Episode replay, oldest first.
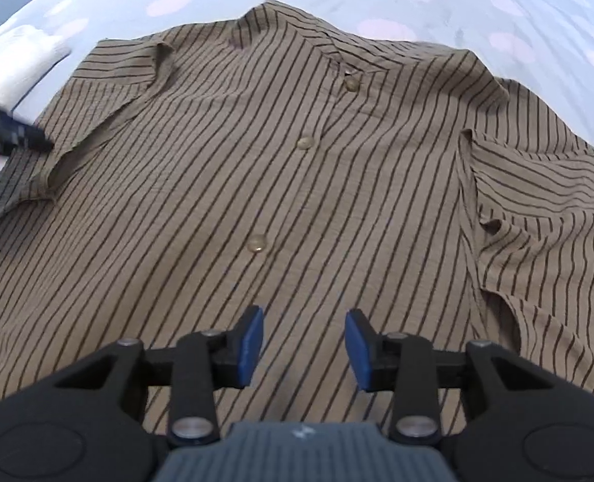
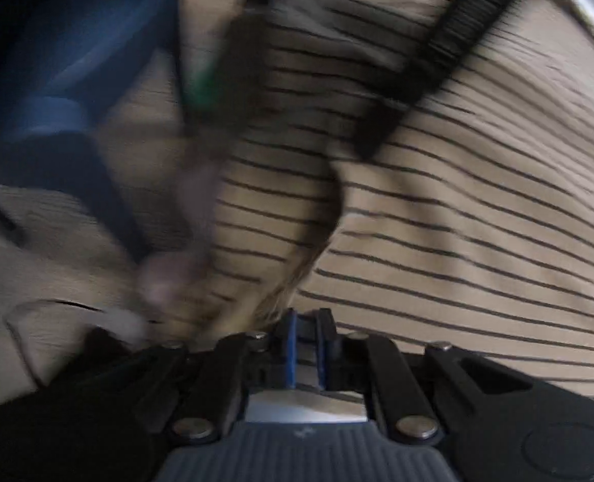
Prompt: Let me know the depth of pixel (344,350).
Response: 4 in.

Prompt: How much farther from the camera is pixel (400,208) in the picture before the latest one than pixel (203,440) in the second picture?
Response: 8 in.

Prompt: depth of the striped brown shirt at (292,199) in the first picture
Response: 11 in.

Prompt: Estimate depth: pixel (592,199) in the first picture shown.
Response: 10 in.

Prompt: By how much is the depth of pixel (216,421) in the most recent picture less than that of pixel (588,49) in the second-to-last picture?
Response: 13 in.

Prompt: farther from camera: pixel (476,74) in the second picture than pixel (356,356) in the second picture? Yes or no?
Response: Yes.

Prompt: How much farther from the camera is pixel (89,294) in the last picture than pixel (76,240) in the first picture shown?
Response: 14 in.

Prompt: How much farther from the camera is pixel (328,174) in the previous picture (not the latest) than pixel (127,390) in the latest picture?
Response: 9 in.

